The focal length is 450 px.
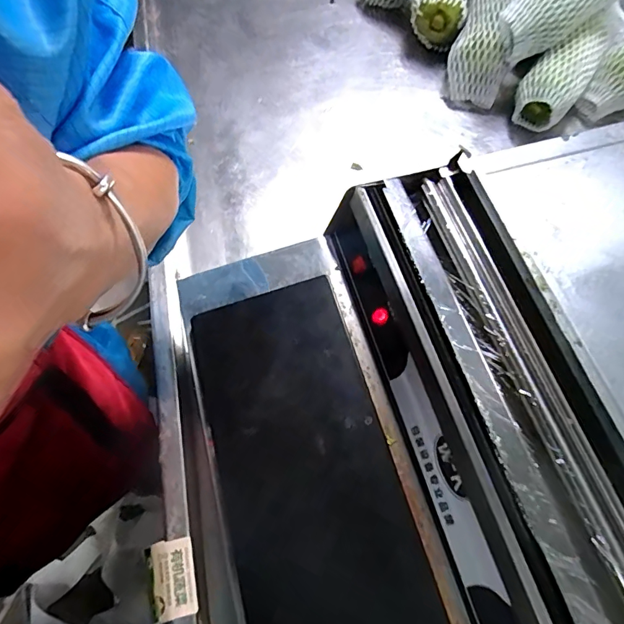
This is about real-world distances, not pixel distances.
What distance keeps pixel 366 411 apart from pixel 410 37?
657mm

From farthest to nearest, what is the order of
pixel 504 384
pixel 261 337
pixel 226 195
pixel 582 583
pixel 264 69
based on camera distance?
pixel 264 69 > pixel 226 195 > pixel 261 337 > pixel 504 384 > pixel 582 583

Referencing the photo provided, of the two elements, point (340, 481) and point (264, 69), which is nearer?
point (340, 481)

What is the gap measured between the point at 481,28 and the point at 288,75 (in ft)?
0.93

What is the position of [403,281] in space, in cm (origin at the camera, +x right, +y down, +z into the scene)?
(6.7, -2.2, 32.6)

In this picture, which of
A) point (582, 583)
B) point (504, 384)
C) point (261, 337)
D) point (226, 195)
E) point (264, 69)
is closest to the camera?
point (582, 583)

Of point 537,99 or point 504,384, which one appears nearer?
point 504,384

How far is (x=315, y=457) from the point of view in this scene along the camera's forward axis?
333mm

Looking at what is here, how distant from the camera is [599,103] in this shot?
2.071ft

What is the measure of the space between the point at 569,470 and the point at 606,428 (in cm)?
3.5

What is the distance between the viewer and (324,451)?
1.092ft

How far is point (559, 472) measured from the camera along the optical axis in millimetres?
280

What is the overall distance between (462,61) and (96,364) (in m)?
0.65

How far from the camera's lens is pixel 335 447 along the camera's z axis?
1.092 feet

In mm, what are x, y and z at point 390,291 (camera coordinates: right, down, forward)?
(60, -15, 342)

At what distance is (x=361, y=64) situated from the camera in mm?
708

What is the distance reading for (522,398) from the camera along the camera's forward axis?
0.985 feet

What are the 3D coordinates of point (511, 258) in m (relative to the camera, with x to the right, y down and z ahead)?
(0.148, -0.040, 0.330)

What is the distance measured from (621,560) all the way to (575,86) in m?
0.58

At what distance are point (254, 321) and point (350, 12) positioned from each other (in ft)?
2.10

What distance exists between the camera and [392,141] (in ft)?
2.09

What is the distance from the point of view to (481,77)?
2.067ft

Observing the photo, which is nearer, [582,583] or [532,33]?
[582,583]
